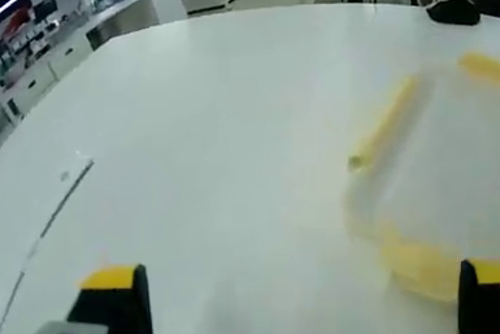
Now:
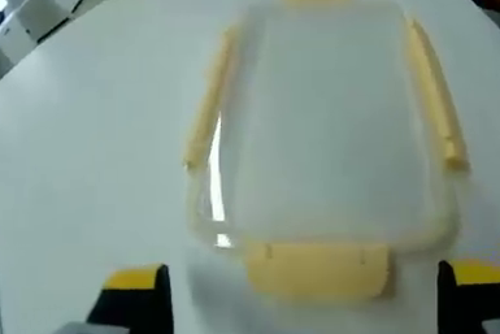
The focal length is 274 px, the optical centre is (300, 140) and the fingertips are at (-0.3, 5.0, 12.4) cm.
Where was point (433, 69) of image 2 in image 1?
out of view
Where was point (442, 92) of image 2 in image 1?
out of view
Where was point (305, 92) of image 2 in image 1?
[457, 147]
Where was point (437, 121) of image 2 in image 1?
out of view
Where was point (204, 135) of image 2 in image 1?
[376, 144]
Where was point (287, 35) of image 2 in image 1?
[451, 99]
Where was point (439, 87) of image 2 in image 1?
out of view
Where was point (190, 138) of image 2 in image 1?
[364, 141]
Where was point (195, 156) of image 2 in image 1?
[366, 155]
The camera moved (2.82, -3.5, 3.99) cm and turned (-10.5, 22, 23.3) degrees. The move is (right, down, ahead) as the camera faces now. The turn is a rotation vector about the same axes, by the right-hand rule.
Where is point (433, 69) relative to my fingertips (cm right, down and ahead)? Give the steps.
Same point in image 1: out of view, so can't triangulate
Estimated depth ~ 16.5 cm
Right of the camera ~ 9.0 cm
Down from the camera ~ -4.8 cm
From the fingertips = (right, down, depth) - fingertips = (9.0, -4.8, 16.5) - (-0.3, 5.0, 12.4) = (9.3, -9.8, 4.1) cm
If I closed now, would that point be between the fingertips? no
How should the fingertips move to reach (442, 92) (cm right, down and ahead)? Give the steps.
Same point in image 1: out of view, so can't triangulate
Estimated depth ~ 15.6 cm
Right of the camera ~ 9.1 cm
Down from the camera ~ -3.0 cm
From the fingertips = (right, down, depth) - fingertips = (9.1, -3.0, 15.6) - (-0.3, 5.0, 12.4) = (9.4, -8.0, 3.2) cm
If I closed now, would that point be between the fingertips? no
